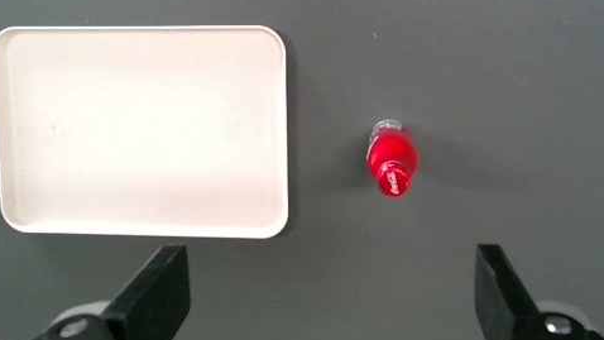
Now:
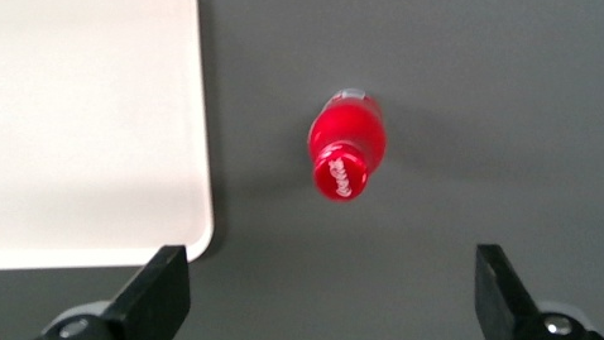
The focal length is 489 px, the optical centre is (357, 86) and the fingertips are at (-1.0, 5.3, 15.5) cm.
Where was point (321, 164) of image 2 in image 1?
[381, 175]
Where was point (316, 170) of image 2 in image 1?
[378, 178]
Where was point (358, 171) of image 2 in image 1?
[403, 180]
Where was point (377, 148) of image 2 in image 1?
[412, 164]
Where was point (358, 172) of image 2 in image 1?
[403, 180]
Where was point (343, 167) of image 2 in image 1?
[395, 177]
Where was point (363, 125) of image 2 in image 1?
[403, 149]
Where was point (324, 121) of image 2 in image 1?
[377, 145]
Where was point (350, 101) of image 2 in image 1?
[392, 131]
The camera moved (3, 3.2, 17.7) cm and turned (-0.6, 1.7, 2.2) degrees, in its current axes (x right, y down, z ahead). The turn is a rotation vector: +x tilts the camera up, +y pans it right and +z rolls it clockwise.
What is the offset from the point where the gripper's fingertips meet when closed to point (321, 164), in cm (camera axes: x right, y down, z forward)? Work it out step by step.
Same point in image 1: (381, 175)
Lens distortion: small
With the camera's turn undone = (381, 175) rotated by (0.6, -1.7, -2.2) degrees = (370, 169)
Disparity in x = 370 - 321 = 49 px
Pixels from centre = 370 - 357 = 13 px
Depth = (focal length * move right - pixels from centre * move ahead) / disparity = (489 * 3 - 13 * 17.7) / 49 = (1467 - 230.1) / 49 = 1236.9 / 49 = 25.2 cm
Right of the camera = (x - centre x) * depth / focal length = (321 - 357) * 25.2 / 489 = -1.9 cm
Down from the camera = (y - centre y) * depth / focal length = (164 - 86) * 25.2 / 489 = 4.0 cm
Offset = (right, down, depth) - fingertips = (-1.9, 4.0, 25.2) - (-1.0, 5.3, 15.5) = (-0.9, -1.3, 9.7) cm
If I closed now, would that point be between the fingertips? no
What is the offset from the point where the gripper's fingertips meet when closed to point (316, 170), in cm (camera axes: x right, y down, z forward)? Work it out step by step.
Same point in image 1: (378, 178)
Lens distortion: small
With the camera's turn undone = (378, 178) rotated by (0.6, -1.7, -2.2) degrees = (367, 172)
Disparity in x = 367 - 316 = 51 px
Pixels from centre = 367 - 357 = 10 px
Depth = (focal length * move right - pixels from centre * move ahead) / disparity = (489 * 3 - 10 * 17.7) / 51 = (1467 - 177) / 51 = 1290 / 51 = 25.3 cm
Right of the camera = (x - centre x) * depth / focal length = (316 - 357) * 25.3 / 489 = -2.1 cm
Down from the camera = (y - centre y) * depth / focal length = (170 - 86) * 25.3 / 489 = 4.3 cm
Offset = (right, down, depth) - fingertips = (-2.1, 4.3, 25.3) - (-1.0, 5.3, 15.5) = (-1.1, -1.0, 9.8) cm
If I closed now, would that point be between the fingertips? no
